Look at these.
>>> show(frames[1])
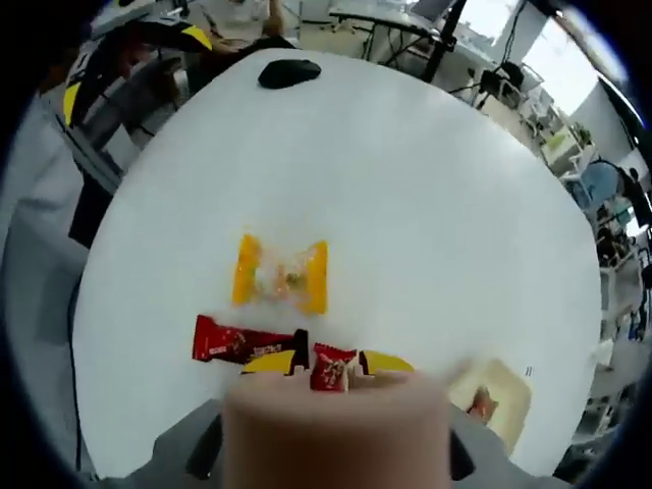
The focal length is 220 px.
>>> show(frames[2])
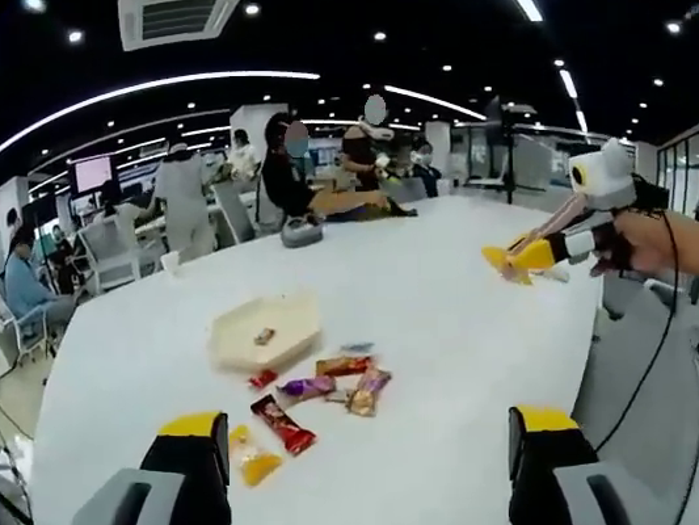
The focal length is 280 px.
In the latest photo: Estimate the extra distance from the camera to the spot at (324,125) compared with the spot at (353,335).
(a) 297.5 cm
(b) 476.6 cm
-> b
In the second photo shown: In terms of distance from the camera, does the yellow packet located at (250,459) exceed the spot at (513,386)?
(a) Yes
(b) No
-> b
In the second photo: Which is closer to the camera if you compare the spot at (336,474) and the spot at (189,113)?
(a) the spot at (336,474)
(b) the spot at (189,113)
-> a
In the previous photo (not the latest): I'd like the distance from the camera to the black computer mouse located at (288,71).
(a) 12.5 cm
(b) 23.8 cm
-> b
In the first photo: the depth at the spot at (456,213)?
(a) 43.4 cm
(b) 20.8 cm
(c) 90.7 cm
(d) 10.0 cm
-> b
